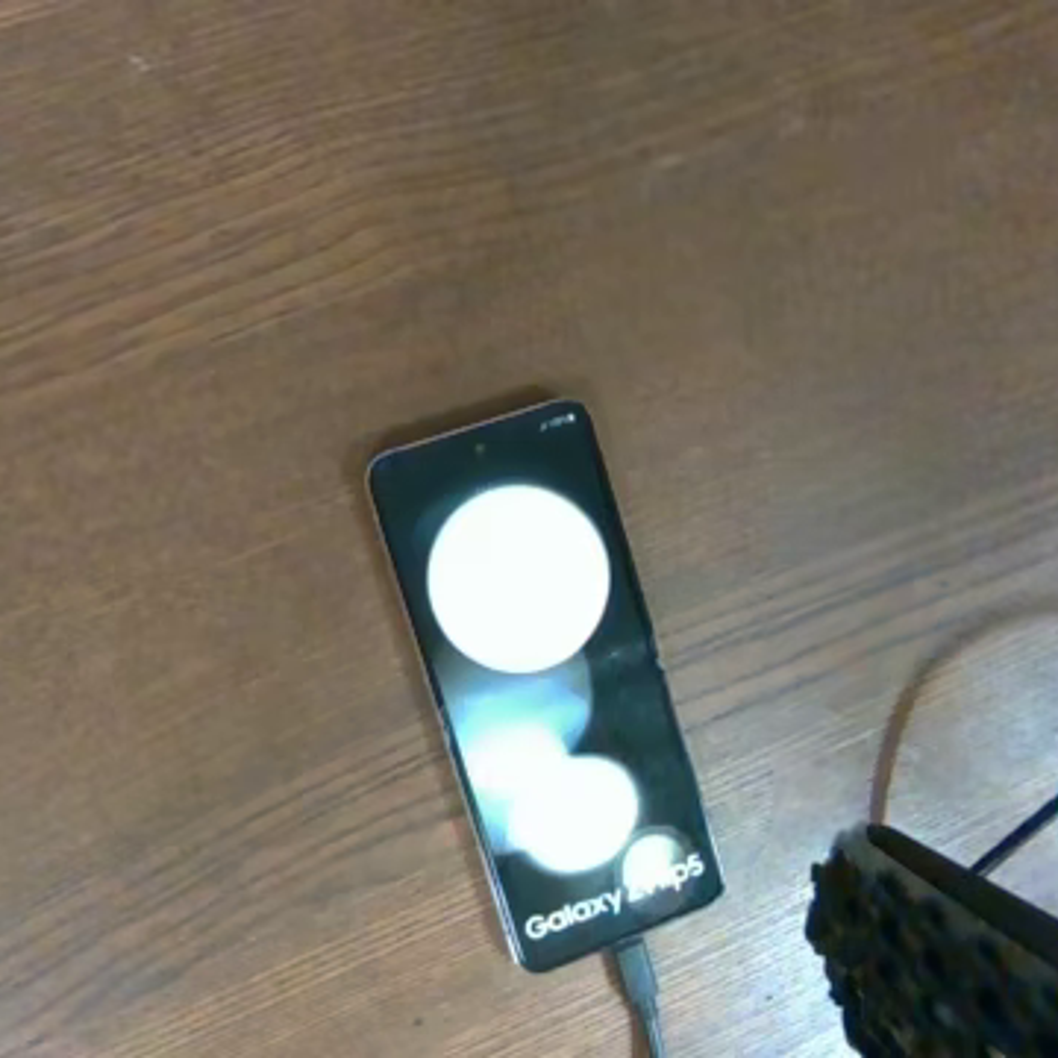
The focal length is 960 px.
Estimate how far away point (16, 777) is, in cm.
27.2
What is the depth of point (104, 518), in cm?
27.5
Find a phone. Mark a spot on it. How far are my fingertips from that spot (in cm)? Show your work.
Where the fingertips would meet: at (388, 868), depth ≈ 9.5 cm
Phone: at (492, 495), depth ≈ 28.5 cm
Ahead = object depth - fingertip depth = 28.5 - 9.5 = 19.0 cm
Right of the fingertips ≈ 2.9 cm
Down from the fingertips ≈ -4.4 cm
Straight-line distance = √(ahead² + right² + down²) = √(19.0² + 2.9² + (-4.4)²) = 19.7 cm
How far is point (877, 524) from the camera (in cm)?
31.2
